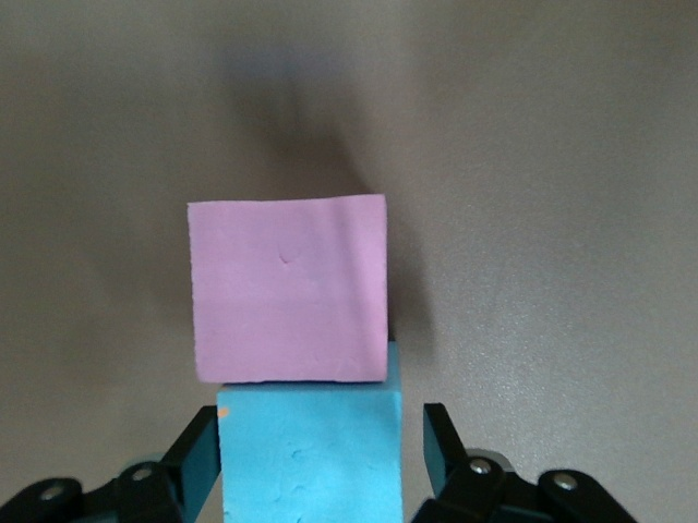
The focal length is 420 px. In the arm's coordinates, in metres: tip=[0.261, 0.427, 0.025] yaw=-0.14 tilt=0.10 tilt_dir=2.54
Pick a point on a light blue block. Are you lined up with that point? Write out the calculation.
Light blue block: pixel (312, 459)
Spot straight below the gripper: (323, 416)
Gap right in the image ≈ 0.001 m
Gap up in the image ≈ -0.001 m
Image right, in the arm's axes = (cos(yaw), sin(yaw)) = (cos(-0.14), sin(-0.14)) = (0.990, -0.140)
Image up, in the arm's axes = (-sin(yaw), cos(yaw)) = (0.140, 0.990)
Move = gap right × image right + gap up × image up = 0.001 × (0.990, -0.140) + (-0.001) × (0.140, 0.990) = (0.001, -0.001) m
New position = tip + move = (0.261, 0.427) + (0.001, -0.001) = (0.262, 0.426) m
Distance to move = √(0.001² + (-0.001)²) = 0.001 m
Lined up (within 0.02 m)? 0.001 < 0.02, so yes
